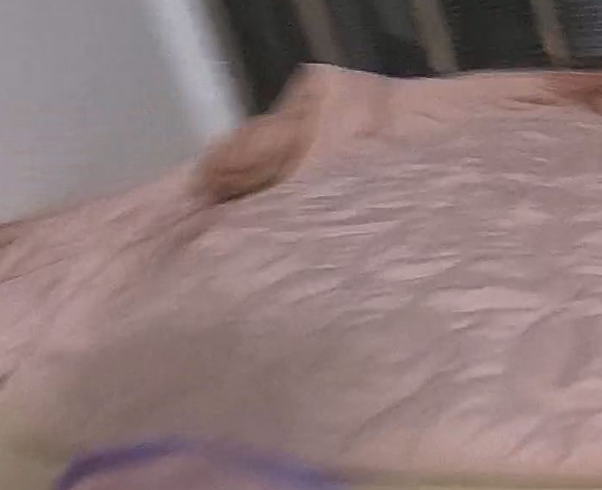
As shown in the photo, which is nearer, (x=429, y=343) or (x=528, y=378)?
(x=528, y=378)

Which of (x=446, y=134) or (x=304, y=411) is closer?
(x=304, y=411)

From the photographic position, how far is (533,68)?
636 millimetres

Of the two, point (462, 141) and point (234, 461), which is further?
point (462, 141)

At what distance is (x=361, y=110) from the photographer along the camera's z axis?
0.673 m

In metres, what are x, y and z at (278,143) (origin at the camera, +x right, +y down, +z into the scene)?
(-0.022, -0.107, 0.665)

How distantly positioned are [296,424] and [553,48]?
555mm

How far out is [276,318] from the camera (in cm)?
36.6

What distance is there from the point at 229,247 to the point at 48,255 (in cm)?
23.0

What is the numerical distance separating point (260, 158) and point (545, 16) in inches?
13.62

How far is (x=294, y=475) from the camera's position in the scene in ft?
0.788

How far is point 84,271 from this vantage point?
56.5 cm

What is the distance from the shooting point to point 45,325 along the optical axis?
422 mm

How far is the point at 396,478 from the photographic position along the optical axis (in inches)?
9.07

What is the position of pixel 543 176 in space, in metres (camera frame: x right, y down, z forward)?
(0.183, -0.060, 0.464)

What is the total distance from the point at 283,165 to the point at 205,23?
13.51 inches

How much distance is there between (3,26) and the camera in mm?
638

